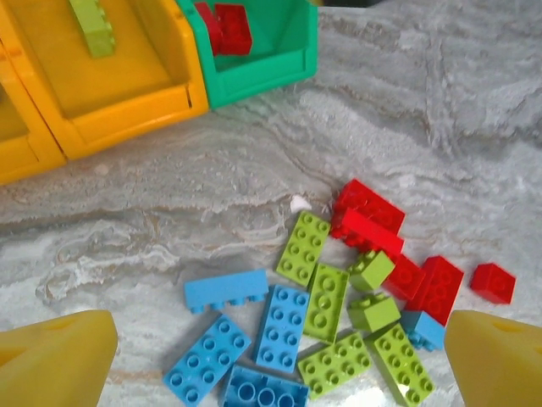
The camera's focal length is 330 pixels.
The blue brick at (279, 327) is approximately 0.034 m in width.
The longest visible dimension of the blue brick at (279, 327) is 0.063 m.
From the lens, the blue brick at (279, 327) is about 0.268 m away.
